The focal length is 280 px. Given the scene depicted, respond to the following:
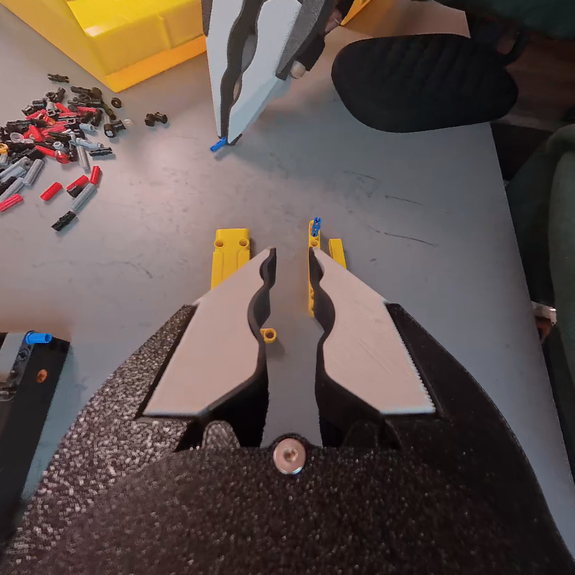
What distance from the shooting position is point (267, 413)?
158 mm

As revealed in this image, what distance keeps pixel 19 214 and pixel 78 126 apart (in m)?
0.089

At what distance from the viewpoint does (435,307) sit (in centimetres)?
18.7

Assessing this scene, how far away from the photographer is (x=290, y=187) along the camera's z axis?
223 mm

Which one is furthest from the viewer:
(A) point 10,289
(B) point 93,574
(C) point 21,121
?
(C) point 21,121

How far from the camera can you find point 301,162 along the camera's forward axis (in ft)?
0.770

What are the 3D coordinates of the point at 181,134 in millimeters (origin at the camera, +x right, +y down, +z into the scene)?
(-91, -133, 240)

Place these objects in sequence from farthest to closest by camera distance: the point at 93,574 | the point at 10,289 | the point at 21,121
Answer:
the point at 21,121 > the point at 10,289 > the point at 93,574

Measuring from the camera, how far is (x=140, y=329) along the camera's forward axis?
0.173m

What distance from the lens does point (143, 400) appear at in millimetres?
68

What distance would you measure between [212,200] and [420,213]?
16.5 centimetres

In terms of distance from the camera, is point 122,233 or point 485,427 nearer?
point 485,427

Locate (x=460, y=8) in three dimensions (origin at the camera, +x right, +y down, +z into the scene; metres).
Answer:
(0.161, -0.259, 0.244)

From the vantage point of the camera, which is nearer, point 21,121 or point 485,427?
point 485,427

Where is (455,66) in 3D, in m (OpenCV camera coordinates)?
(0.172, -0.226, 0.270)

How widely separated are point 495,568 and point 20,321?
0.756 feet

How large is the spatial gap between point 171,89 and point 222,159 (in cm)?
10.3

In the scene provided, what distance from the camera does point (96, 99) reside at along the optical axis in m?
0.244

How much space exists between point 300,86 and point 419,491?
330 mm

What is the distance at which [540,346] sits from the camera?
0.179m

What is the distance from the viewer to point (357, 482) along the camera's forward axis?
49 millimetres

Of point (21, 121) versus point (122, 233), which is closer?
point (122, 233)

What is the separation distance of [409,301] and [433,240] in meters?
0.058
